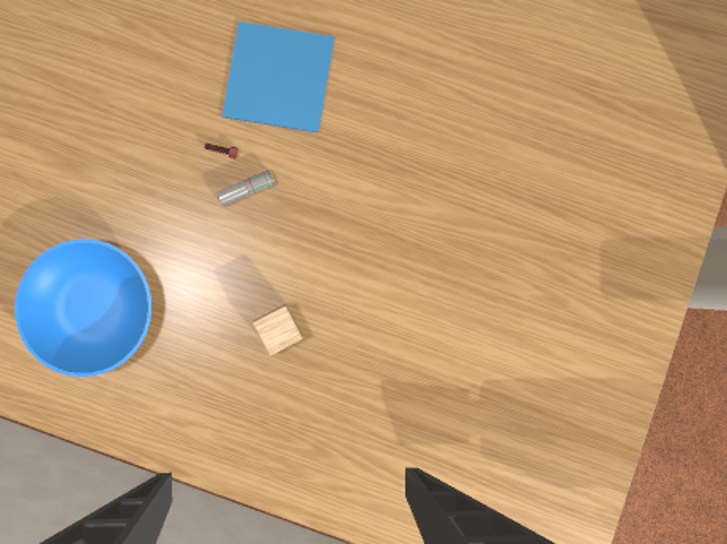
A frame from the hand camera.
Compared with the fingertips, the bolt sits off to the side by 57 mm to the left.
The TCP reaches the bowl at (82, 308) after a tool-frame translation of 183 mm to the left, 26 mm up and 290 mm forward.
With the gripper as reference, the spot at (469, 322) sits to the right.
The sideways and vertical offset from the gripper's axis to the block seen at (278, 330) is 9 mm to the left and 11 mm up.
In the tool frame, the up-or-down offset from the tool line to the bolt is 166 mm up.
